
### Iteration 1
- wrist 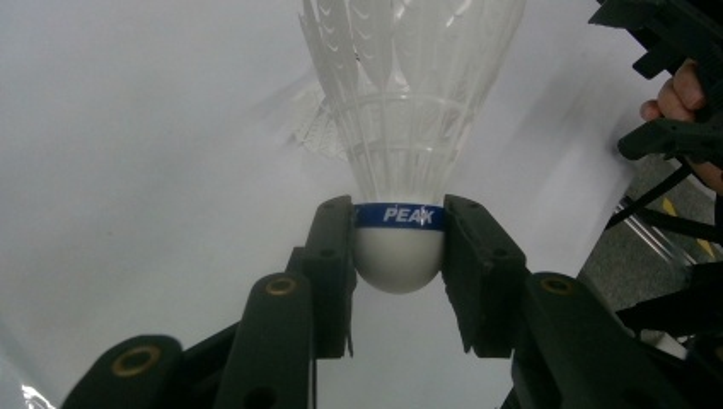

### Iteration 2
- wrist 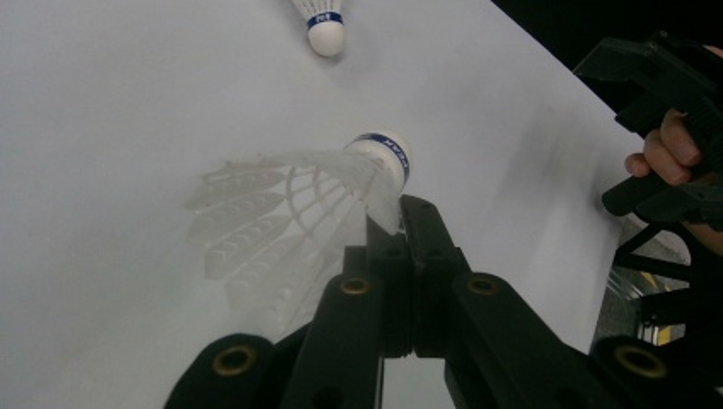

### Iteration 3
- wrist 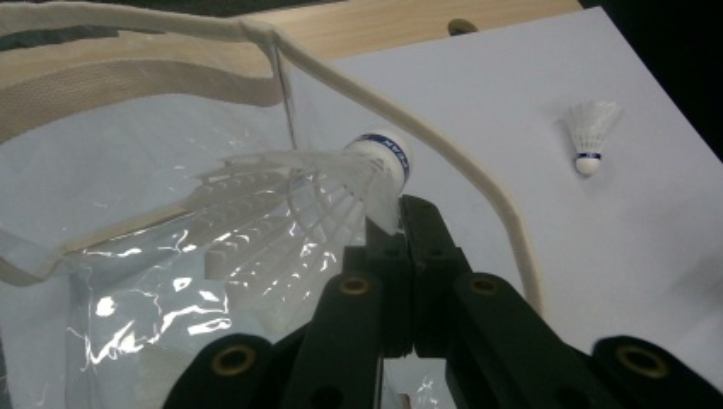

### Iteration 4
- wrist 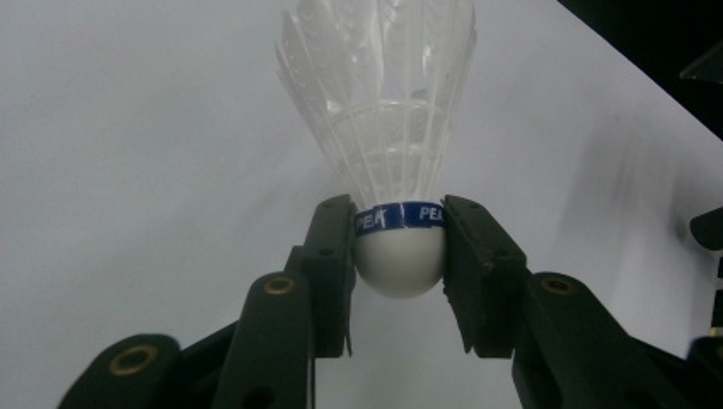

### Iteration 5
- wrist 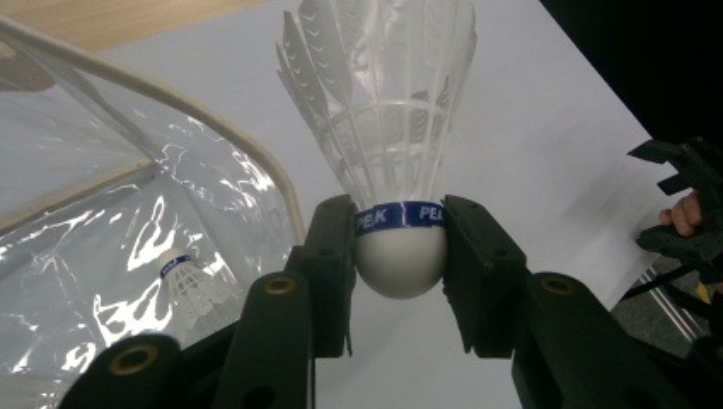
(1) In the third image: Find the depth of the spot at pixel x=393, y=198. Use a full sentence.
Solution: Along the camera's viewing axis, the spot at pixel x=393, y=198 is 12.0 cm out.
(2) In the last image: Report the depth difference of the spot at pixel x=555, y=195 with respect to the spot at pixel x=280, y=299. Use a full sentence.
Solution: The depth of the spot at pixel x=555, y=195 minus the depth of the spot at pixel x=280, y=299 comes out to 37.5 cm.
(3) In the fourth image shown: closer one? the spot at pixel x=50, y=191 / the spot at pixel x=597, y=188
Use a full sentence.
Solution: Checking the spot at pixel x=50, y=191 against the spot at pixel x=597, y=188, the one with less depth is the spot at pixel x=50, y=191.
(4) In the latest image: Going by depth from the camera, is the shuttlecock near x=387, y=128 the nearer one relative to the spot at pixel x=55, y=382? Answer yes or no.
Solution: yes
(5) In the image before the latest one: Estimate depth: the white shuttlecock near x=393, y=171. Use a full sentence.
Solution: From where the picture was taken, the white shuttlecock near x=393, y=171 is about 8.2 cm away.
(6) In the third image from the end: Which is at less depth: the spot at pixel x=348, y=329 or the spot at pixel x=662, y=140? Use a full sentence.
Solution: Weighing the spot at pixel x=348, y=329 against the spot at pixel x=662, y=140 for camera distance, the nearer is the spot at pixel x=348, y=329.
